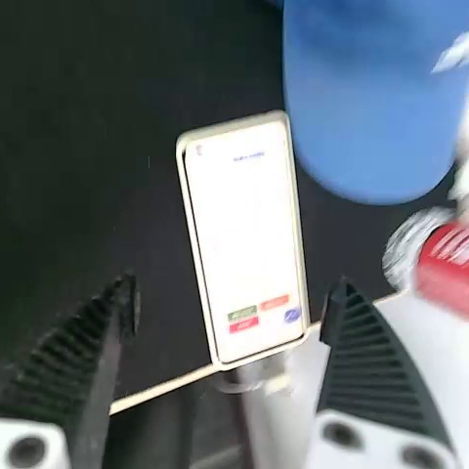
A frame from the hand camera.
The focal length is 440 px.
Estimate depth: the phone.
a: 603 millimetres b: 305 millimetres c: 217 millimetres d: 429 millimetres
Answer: b
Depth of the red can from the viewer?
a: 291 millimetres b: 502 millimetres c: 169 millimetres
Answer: a
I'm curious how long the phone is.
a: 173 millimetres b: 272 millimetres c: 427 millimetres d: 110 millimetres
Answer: a
